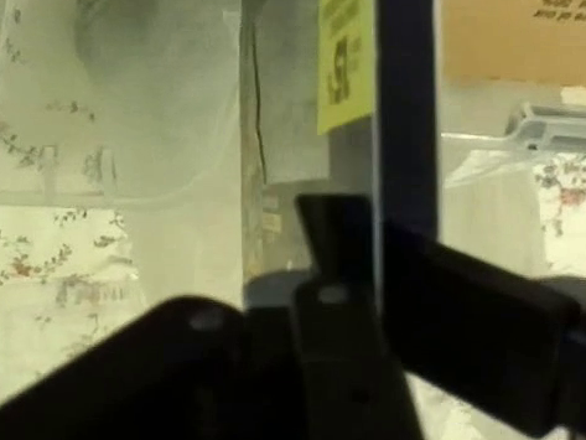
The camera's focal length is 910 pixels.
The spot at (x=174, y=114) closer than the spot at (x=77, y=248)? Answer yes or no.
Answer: Yes.
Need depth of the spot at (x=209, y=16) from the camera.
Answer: Depth: 18.6 inches.
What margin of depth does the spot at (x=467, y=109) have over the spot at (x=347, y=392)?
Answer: 14.0 inches behind.
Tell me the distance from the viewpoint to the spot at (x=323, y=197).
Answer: About 6.6 inches from the camera.
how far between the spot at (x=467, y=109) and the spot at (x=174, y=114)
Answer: Estimated: 6.4 inches.
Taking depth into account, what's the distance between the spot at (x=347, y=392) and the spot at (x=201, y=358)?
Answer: Best guess: 0.8 inches.
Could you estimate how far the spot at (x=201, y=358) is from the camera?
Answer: 4.5 inches from the camera.
